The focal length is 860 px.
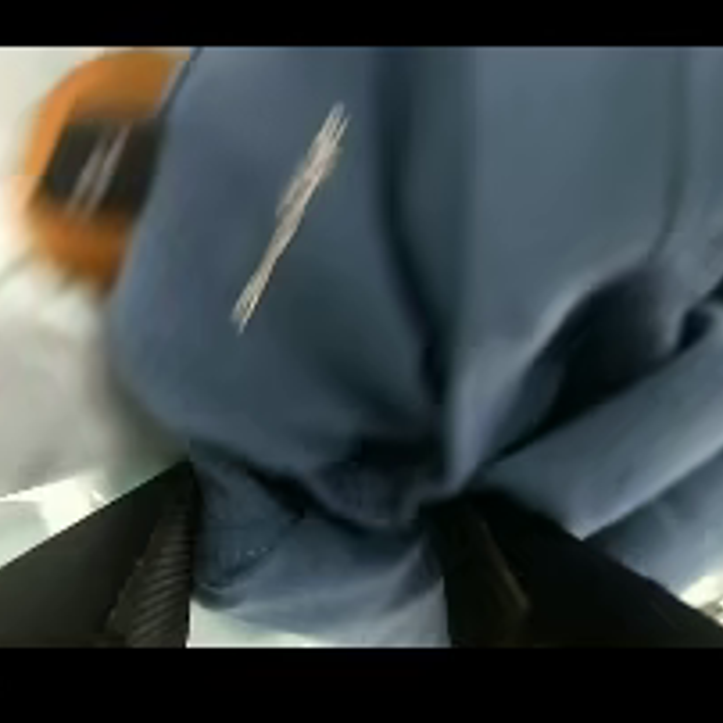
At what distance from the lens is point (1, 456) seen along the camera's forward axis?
14.4 cm

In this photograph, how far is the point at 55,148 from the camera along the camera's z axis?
4.86 inches

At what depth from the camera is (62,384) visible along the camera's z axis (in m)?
0.145

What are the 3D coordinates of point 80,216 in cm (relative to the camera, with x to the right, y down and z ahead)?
(-4.3, -2.2, 13.0)

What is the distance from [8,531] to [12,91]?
3.08 inches

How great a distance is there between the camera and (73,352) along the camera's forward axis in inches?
5.61

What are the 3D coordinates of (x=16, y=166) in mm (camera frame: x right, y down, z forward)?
(-49, -28, 121)

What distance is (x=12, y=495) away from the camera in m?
0.149

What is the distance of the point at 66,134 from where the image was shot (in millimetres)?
123

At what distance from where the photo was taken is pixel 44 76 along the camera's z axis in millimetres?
119

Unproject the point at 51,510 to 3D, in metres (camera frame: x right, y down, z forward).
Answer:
(-0.057, 0.027, 0.156)

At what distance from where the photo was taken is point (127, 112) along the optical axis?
0.417ft

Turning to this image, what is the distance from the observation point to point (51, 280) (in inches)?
5.26
